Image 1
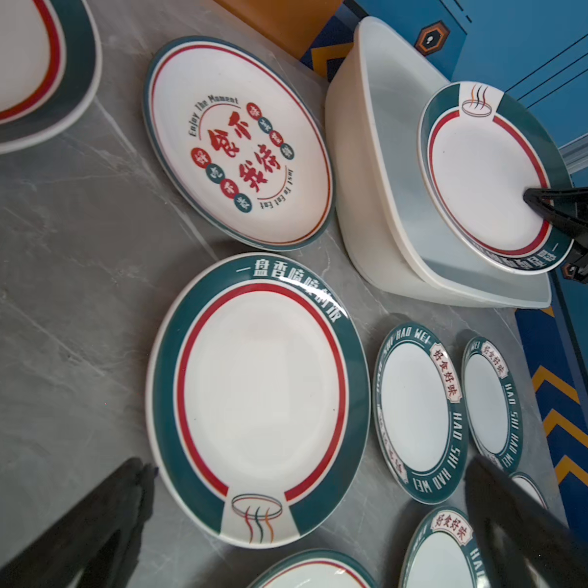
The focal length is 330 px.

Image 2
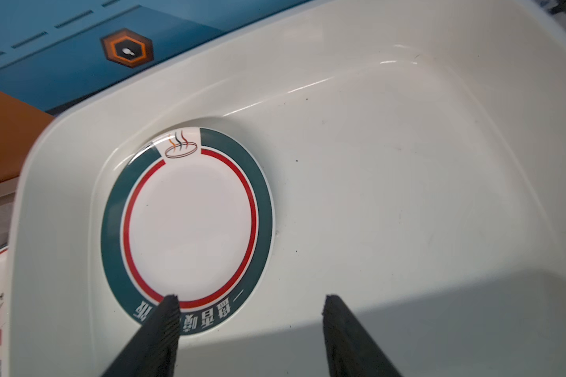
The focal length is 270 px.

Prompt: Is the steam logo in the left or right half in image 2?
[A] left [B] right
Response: [A]

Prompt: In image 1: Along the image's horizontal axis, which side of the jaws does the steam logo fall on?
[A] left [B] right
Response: [B]

